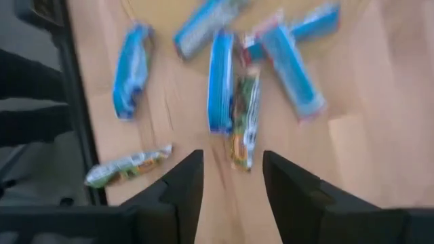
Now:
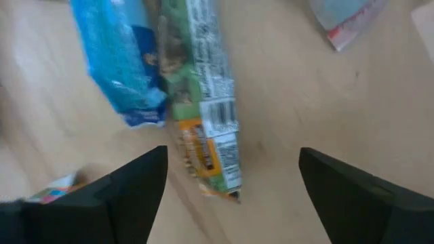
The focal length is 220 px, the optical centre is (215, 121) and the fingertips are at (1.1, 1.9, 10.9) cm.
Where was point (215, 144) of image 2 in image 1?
[246, 147]
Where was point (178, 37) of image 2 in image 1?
[243, 103]
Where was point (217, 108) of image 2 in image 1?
[250, 133]
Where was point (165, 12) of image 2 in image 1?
[243, 94]
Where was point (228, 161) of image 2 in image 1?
[249, 155]
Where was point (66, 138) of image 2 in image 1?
[170, 129]
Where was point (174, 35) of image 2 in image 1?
[242, 103]
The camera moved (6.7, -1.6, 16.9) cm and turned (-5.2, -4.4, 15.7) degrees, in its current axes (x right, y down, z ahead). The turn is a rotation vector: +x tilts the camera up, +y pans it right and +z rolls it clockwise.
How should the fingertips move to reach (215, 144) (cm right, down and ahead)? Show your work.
Match in image 1: (246, 147)
Lens distortion: small
Corrected for the turn = (246, 147) rotated by (5.2, 4.4, -15.7) degrees = (266, 116)
Disparity in x = 266 − 215 = 51 px
Pixels from centre = 266 − 215 = 51 px
Depth = (focal length × move right − pixels from centre × move ahead) ÷ disparity = (220 × 6.7 − 51 × 16.9) ÷ 51 = (1474 − 861.9) ÷ 51 = 612.1 ÷ 51 = 12.0 cm
Right of the camera = (x − centre x) × depth ÷ focal length = (215 − 215) × 12.0 ÷ 220 = 0.0 cm
Down from the camera = (y − centre y) × depth ÷ focal length = (144 − 121) × 12.0 ÷ 220 = 1.3 cm
From the fingertips = (right, down, depth) − fingertips = (0.0, 1.3, 12.0) − (1.1, 1.9, 10.9) = (-1.1, -0.6, 1.1) cm
Is that point where the fingertips would close? maybe
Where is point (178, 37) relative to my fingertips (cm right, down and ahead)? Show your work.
Match in image 1: (243, 103)
Lens distortion: small
Corrected for the turn = (243, 103) rotated by (5.2, 4.4, -15.7) degrees = (252, 73)
Disparity in x = 252 − 178 = 74 px
Pixels from centre = 252 − 215 = 37 px
Depth = (focal length × move right − pixels from centre × move ahead) ÷ disparity = (220 × 6.7 − 37 × 16.9) ÷ 74 = (1474 − 625.3) ÷ 74 = 848.7 ÷ 74 = 11.5 cm
Right of the camera = (x − centre x) × depth ÷ focal length = (178 − 215) × 11.5 ÷ 220 = -1.9 cm
Down from the camera = (y − centre y) × depth ÷ focal length = (37 − 121) × 11.5 ÷ 220 = -4.4 cm
From the fingertips = (right, down, depth) − fingertips = (-1.9, -4.4, 11.5) − (1.1, 1.9, 10.9) = (-3.0, -6.3, 0.6) cm
Is that point where the fingertips would close? no
